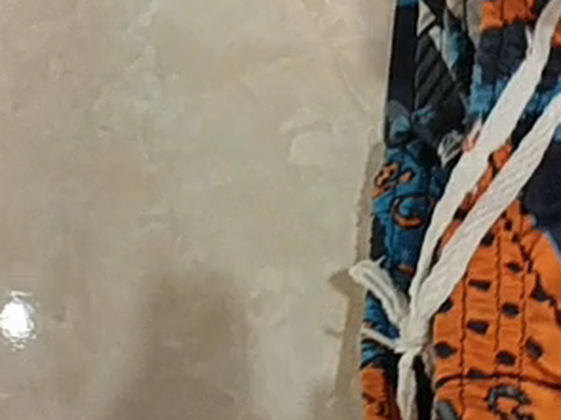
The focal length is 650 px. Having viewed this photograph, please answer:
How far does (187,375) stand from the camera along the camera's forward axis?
0.754 ft

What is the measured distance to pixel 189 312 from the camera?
0.766 ft

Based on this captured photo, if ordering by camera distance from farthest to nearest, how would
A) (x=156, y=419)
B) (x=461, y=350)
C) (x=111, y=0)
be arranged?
(x=111, y=0), (x=156, y=419), (x=461, y=350)

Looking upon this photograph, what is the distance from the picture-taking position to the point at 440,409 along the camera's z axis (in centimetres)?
15.7

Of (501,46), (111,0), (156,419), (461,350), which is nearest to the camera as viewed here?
(461,350)

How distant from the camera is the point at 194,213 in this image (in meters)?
0.240

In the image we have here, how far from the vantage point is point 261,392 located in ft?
0.742

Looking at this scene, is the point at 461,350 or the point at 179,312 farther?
the point at 179,312

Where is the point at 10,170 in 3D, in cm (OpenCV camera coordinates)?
(-11.0, -1.5, 25.0)

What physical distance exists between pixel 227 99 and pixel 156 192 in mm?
45

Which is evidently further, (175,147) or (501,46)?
(175,147)

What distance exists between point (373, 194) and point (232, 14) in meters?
0.096

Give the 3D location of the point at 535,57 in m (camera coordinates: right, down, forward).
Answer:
(0.076, -0.044, 0.179)

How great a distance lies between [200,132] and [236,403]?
102 millimetres

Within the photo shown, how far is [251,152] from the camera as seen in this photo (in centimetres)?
24.2

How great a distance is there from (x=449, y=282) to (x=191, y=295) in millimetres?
101

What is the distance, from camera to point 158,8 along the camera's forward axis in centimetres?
25.6

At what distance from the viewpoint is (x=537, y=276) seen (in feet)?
0.562

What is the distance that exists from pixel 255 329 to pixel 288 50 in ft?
0.351

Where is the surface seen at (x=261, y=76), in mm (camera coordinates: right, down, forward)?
(-7, -51, 247)

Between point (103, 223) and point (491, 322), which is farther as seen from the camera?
point (103, 223)

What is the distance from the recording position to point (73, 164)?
0.248 meters
